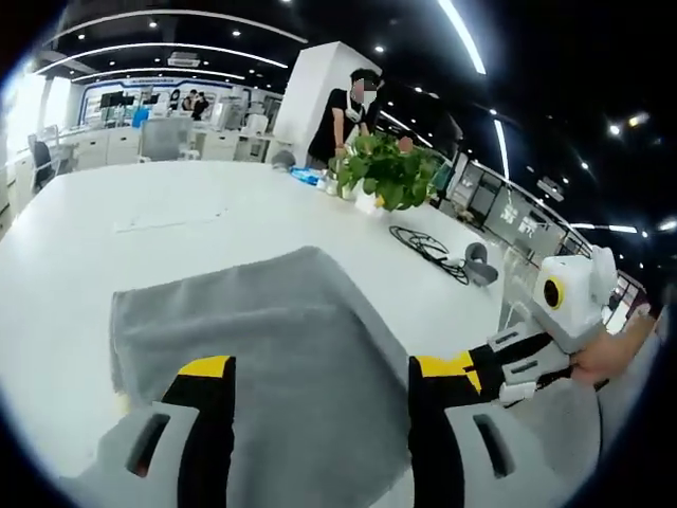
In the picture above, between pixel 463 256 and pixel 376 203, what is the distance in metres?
0.436

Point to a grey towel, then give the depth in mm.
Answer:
[266,339], 238 mm

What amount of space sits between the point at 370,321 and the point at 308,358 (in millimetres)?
128

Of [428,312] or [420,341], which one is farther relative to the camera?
[428,312]

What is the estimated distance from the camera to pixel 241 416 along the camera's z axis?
0.497 ft

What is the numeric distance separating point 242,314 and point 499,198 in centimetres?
656.8

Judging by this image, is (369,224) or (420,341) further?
(369,224)

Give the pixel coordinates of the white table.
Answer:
(63, 265)

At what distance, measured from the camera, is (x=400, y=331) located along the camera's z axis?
331 millimetres

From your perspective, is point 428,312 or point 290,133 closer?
point 428,312

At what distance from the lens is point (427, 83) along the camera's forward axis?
10.518 feet

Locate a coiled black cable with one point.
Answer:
[428,249]

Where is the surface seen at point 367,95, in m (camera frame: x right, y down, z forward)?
(0.281, -1.312, 1.449)

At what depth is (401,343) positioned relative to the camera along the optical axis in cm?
30.8

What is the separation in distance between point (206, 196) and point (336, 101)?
1.493 m

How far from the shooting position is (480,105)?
288.8 centimetres

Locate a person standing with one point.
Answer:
(344, 111)

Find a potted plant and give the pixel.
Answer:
[386, 169]

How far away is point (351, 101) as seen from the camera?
1.471 meters

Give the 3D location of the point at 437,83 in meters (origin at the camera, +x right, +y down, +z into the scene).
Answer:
(2.056, -3.448, 3.036)

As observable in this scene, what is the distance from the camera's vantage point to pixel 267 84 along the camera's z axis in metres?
4.556

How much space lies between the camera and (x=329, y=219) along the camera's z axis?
0.644 m
